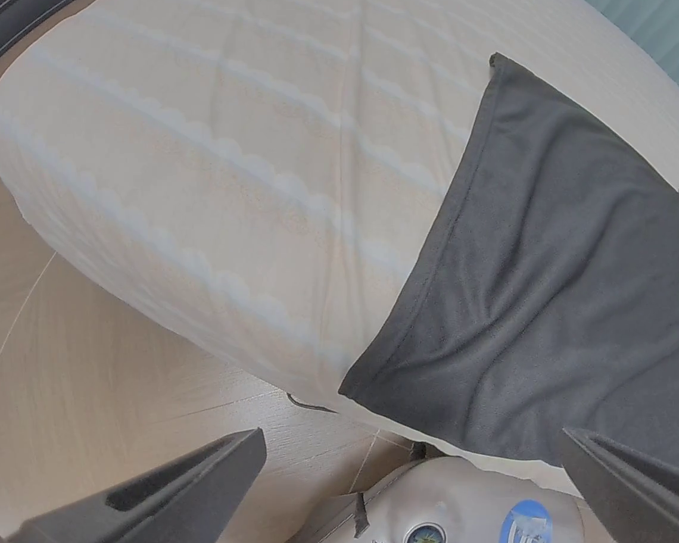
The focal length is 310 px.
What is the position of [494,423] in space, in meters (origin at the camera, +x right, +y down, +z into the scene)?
(0.098, 0.101, 0.172)

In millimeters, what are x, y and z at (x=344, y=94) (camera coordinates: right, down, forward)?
(-1, -147, 240)

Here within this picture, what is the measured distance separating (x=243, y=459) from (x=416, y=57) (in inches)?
14.04

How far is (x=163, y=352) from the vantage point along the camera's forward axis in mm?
532

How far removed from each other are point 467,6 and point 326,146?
0.394m

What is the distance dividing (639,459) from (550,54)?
569 mm

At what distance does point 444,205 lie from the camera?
8.51 inches

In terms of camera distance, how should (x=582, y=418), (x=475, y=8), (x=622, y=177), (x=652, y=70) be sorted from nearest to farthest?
(x=582, y=418) < (x=622, y=177) < (x=475, y=8) < (x=652, y=70)

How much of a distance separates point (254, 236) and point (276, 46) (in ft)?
0.634

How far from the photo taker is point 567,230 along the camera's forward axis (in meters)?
0.224

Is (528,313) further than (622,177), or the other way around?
(622,177)

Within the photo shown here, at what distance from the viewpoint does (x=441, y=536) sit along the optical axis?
0.861ft

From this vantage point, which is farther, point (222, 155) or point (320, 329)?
point (222, 155)

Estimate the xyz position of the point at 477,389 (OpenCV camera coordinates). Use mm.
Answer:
(86, 76, 175)

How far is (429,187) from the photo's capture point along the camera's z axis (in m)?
0.222

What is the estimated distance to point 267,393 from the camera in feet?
1.742

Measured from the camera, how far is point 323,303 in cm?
18.7

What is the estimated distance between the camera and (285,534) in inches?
17.88

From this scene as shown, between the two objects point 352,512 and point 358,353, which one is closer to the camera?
point 358,353

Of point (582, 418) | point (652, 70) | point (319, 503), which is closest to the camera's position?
point (582, 418)

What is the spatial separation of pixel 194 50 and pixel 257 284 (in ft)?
0.746

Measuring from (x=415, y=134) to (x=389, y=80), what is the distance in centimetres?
6.8

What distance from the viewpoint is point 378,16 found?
0.298 m
